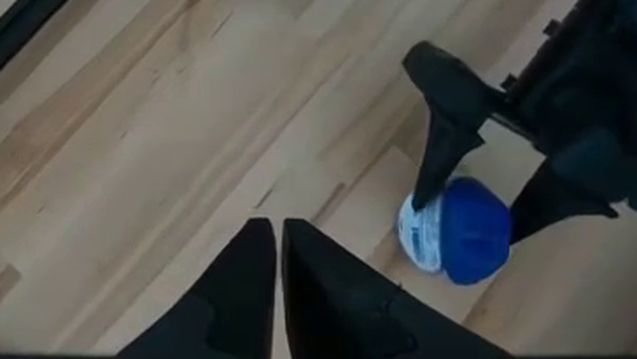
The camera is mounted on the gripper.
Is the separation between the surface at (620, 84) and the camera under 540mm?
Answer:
Yes.
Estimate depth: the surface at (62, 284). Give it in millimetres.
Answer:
383mm.
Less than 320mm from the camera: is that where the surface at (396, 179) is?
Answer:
No.
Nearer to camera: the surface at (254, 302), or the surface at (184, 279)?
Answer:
The surface at (254, 302).
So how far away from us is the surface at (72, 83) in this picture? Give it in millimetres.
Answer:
383mm.
